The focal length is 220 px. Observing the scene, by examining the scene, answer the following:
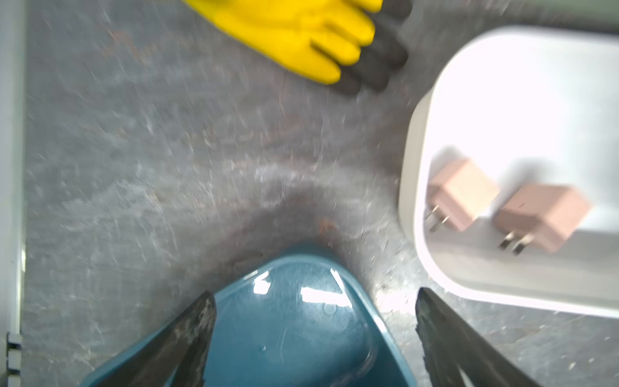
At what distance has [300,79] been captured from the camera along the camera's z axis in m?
0.203

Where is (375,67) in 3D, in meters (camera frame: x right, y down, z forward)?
(0.054, -0.094, 0.180)

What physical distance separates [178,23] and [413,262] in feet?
1.015

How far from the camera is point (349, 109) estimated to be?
20.4 cm

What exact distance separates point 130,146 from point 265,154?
0.134 m

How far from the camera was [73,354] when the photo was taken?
0.741 feet

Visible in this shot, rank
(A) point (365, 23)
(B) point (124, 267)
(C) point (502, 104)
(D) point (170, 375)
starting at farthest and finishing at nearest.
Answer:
1. (B) point (124, 267)
2. (C) point (502, 104)
3. (A) point (365, 23)
4. (D) point (170, 375)

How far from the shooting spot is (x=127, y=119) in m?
0.210

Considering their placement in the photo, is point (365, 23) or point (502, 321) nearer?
point (365, 23)

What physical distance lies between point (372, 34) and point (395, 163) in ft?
0.341

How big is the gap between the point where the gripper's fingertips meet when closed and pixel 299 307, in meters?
0.137

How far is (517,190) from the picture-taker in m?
0.202

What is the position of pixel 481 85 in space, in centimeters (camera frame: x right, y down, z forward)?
(15.6, -8.9, 19.8)

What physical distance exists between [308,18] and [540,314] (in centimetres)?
33.6

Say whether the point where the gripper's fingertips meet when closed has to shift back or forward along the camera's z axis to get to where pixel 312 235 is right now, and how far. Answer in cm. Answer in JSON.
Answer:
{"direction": "forward", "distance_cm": 11.7}

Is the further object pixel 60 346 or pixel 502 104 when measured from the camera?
pixel 60 346

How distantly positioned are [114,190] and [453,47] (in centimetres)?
34.9

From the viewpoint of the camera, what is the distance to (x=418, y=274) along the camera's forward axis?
0.694ft

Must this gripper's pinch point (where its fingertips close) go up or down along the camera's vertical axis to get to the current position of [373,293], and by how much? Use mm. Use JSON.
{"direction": "down", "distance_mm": 47}

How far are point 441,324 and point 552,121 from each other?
0.779 feet

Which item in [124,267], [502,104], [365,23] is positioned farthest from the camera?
[124,267]

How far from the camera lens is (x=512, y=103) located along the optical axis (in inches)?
7.78

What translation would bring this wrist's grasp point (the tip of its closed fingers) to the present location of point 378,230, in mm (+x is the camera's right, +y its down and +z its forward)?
(65, -12, 115)

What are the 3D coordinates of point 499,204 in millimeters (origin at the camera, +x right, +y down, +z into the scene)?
(176, 14, 203)

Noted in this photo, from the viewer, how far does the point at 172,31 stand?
0.204 m

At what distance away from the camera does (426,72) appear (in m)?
0.200

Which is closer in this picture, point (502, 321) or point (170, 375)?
point (170, 375)
